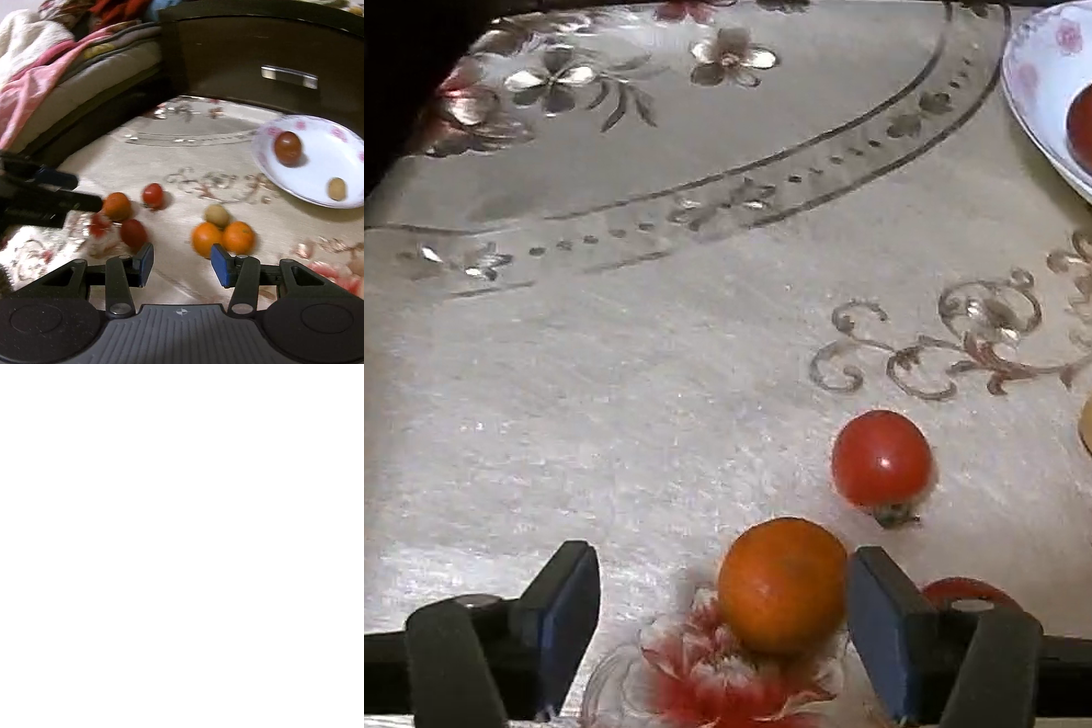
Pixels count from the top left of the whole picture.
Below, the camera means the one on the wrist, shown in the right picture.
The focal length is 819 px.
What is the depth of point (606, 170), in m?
0.31
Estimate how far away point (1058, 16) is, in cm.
33.0
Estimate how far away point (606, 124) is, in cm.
33.1
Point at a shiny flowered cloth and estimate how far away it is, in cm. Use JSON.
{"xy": [550, 400], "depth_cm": 25.0}
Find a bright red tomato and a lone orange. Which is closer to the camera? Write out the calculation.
Bright red tomato: at (881, 455), depth ~ 21.4 cm
Lone orange: at (783, 583), depth ~ 19.1 cm
Comparison: 19.1 < 21.4
Closer to the camera: lone orange
